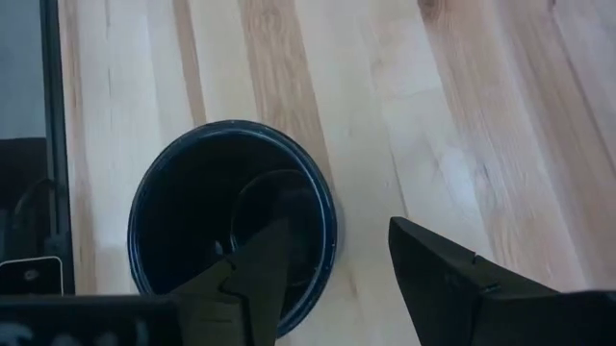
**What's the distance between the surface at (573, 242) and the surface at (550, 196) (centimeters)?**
2.9 centimeters

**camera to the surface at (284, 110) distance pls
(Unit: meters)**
0.236 meters

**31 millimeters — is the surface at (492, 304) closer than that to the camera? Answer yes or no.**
No

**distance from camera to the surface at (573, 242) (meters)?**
0.181 meters

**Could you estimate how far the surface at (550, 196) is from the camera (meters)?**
0.188 meters

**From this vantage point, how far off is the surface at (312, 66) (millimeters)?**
236 millimeters

